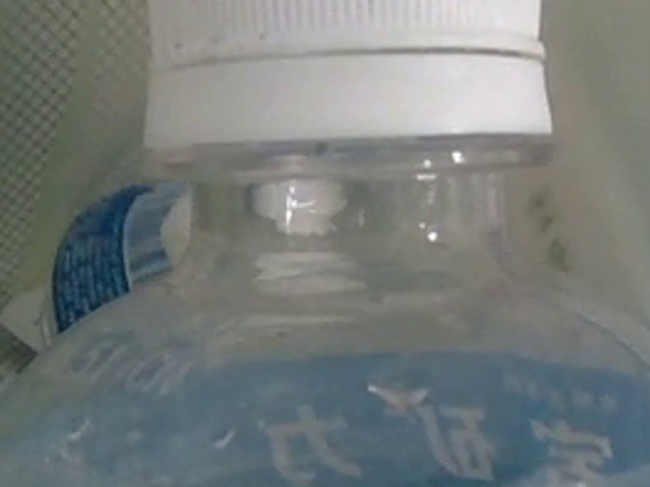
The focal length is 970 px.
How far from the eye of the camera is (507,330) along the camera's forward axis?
0.074 metres

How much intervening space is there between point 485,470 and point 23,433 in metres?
0.033

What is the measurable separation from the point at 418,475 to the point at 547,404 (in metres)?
0.012

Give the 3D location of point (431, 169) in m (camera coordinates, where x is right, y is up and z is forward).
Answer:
(0.009, 0.006, 0.078)

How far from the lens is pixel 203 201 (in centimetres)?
8.2

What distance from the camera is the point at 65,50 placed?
0.698 feet

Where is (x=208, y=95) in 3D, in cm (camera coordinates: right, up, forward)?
(-0.9, 1.2, 7.6)

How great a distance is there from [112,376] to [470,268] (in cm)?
3.0

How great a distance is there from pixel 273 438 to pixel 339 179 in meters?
0.023

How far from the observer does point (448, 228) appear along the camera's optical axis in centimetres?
8.0

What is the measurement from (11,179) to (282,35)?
0.589 feet

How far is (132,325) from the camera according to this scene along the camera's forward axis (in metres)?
0.076

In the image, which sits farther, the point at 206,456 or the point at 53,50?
the point at 53,50

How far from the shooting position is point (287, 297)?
74 mm

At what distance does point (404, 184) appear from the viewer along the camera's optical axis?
3.06 inches

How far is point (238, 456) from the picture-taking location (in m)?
0.062

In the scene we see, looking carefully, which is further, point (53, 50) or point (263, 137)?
point (53, 50)

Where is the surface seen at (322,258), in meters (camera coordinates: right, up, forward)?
(0.000, -0.001, 0.078)

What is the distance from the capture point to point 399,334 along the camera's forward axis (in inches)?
2.81
